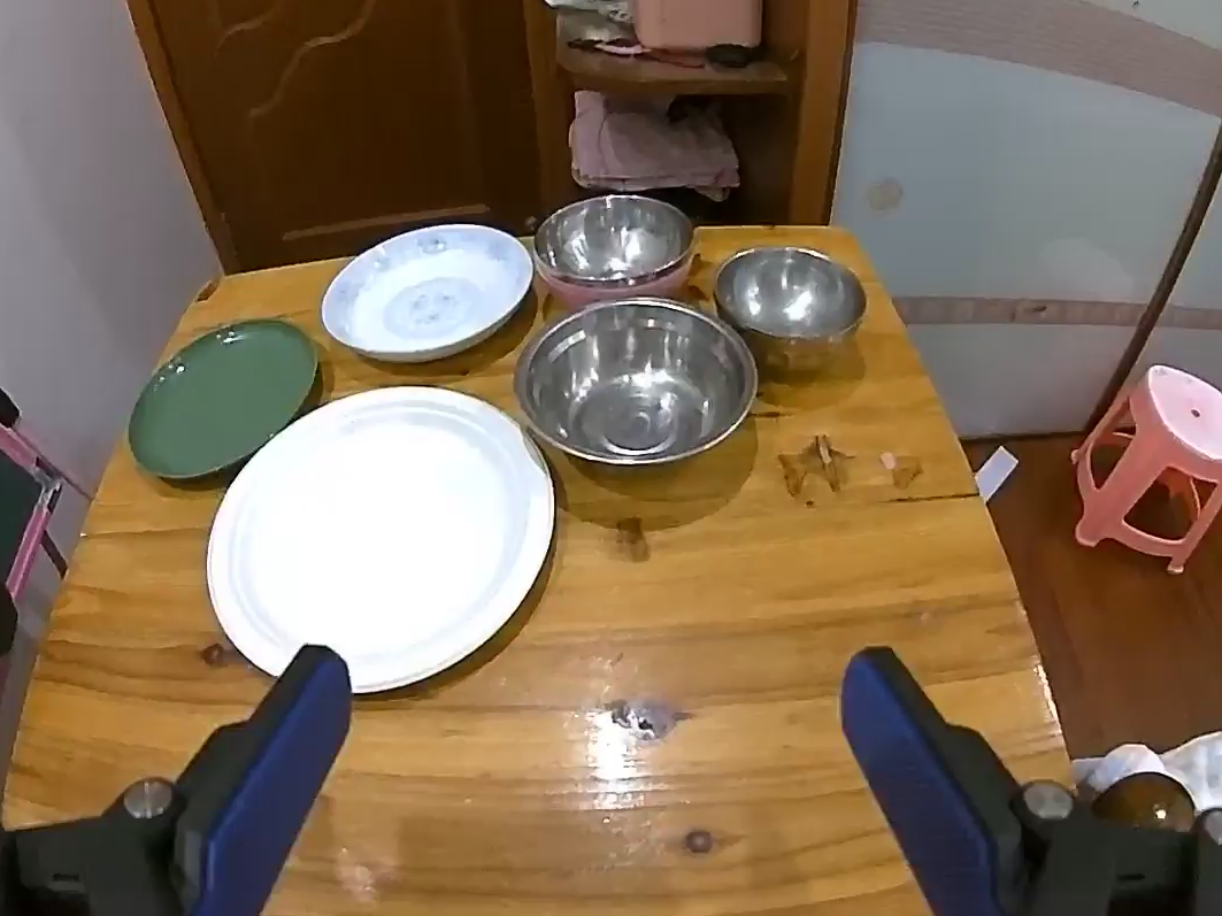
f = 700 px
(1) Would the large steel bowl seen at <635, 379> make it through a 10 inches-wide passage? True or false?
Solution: true
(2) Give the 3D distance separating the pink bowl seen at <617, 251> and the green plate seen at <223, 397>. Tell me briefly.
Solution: Looks like 13.6 inches.
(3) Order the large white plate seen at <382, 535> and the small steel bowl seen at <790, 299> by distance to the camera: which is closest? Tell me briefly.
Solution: Looks like the large white plate.
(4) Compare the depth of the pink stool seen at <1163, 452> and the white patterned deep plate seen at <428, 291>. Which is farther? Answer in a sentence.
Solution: The pink stool is further away.
